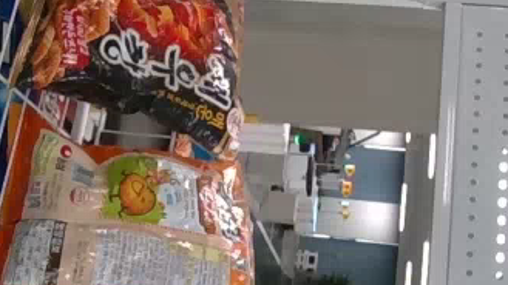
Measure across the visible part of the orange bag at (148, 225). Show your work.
True size ~ 21.0 cm
Edges: (3, 207), (251, 239)
Size in pixels = sqrt((251 - 3)**2 + (239 - 207)**2) = 250 px
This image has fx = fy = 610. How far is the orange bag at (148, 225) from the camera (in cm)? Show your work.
Depth = focal length * true size / size in pixels = 610 * 21.0 / 250 = 51.2 cm
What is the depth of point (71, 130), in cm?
60.2
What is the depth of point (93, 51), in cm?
49.1
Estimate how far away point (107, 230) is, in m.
0.468
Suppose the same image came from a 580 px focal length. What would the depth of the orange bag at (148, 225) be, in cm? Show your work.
Depth = focal length * true size / size in pixels = 580 * 21.0 / 250 = 48.7 cm
